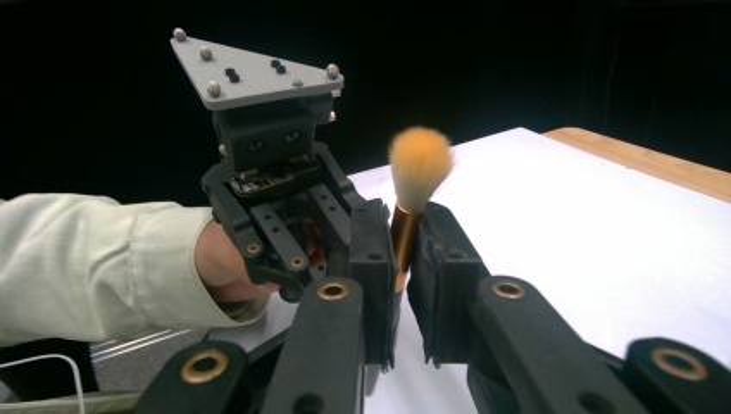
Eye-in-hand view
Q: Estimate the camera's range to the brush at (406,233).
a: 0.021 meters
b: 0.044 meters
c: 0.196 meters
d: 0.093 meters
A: d
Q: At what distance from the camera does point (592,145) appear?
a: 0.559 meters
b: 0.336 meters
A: a
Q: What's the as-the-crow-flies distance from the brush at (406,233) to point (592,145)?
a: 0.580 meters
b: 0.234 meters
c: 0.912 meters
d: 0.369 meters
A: a
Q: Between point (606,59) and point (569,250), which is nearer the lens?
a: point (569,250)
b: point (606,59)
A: a
